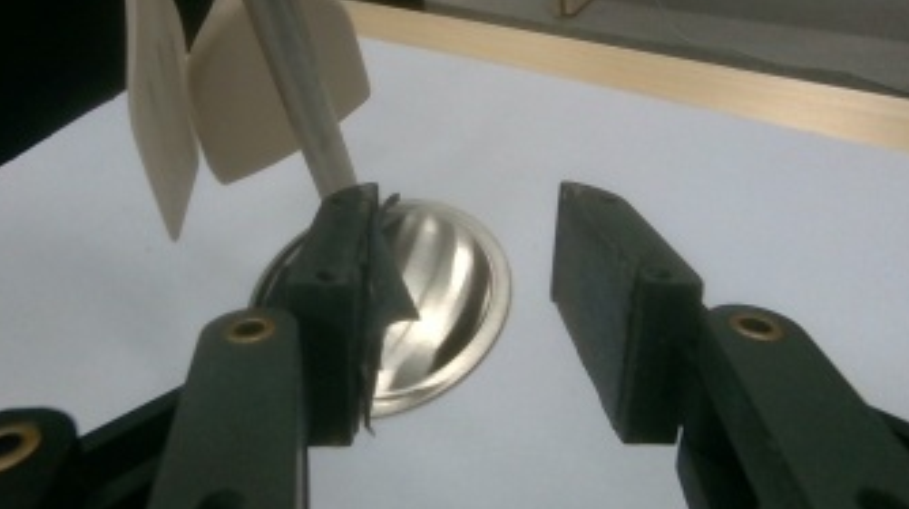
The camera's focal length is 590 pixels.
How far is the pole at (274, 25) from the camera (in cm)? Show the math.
Actual span ~ 2.0 cm
Opposite edges: (253, 33), (304, 14)
Span in pixels = sqrt((304 - 253)**2 + (33 - 14)**2) = 54 px
Depth = focal length * actual span / span in pixels = 590 * 2.0 / 54 = 21.9 cm
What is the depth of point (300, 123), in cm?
24.5
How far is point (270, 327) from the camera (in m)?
0.070
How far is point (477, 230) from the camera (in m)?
0.346
